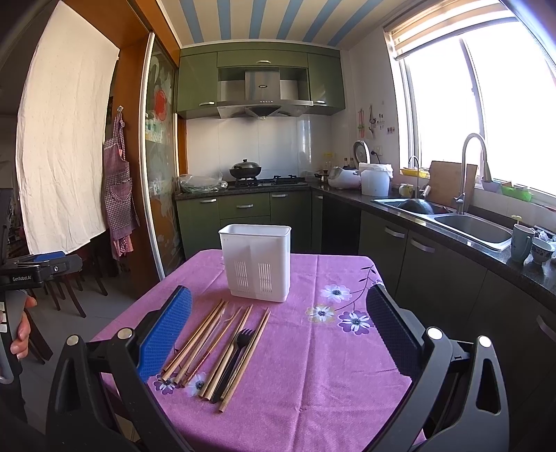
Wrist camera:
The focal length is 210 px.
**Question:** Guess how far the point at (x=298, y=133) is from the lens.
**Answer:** 2.36 m

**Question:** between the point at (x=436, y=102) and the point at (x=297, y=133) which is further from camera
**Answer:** the point at (x=297, y=133)

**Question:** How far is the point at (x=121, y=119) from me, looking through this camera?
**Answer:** 1.06 m

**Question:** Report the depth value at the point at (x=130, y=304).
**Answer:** 1.47 m

